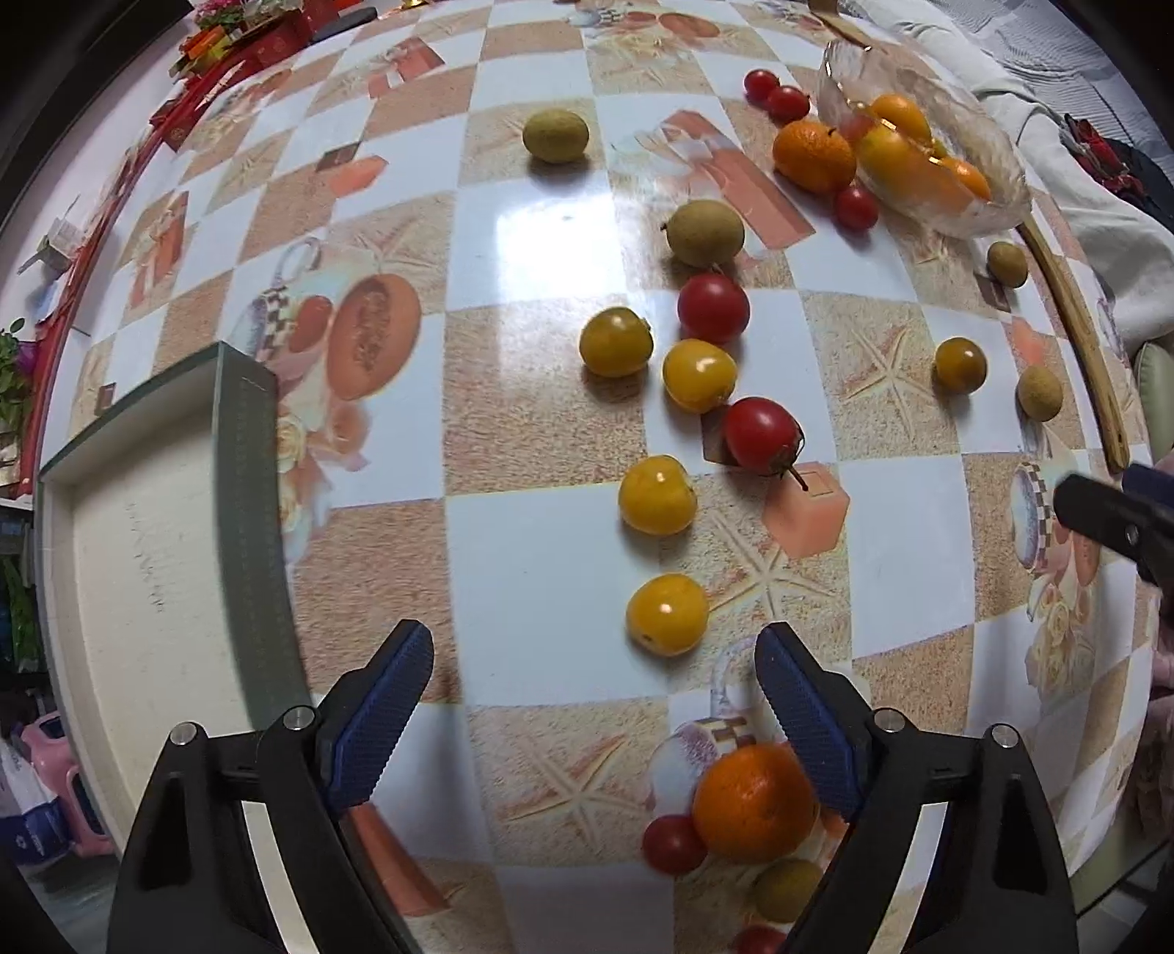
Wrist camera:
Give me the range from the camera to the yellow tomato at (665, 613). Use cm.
11.4
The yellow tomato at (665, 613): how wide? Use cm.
2.2
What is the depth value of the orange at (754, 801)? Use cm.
9.6
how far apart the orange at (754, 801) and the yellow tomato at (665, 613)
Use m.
0.060
